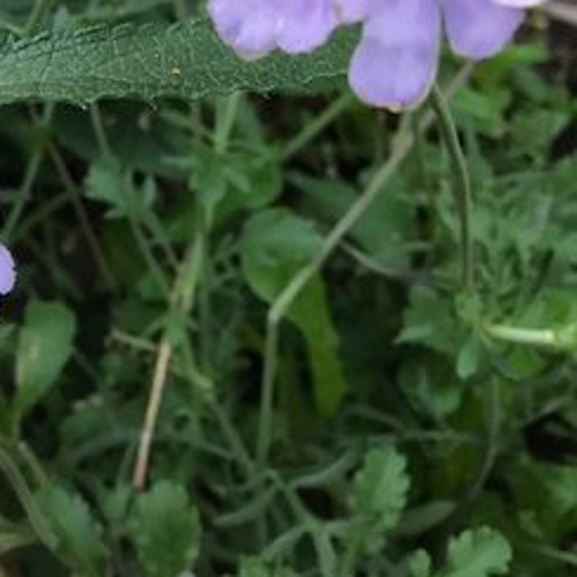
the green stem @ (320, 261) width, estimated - 0.2 centimeters
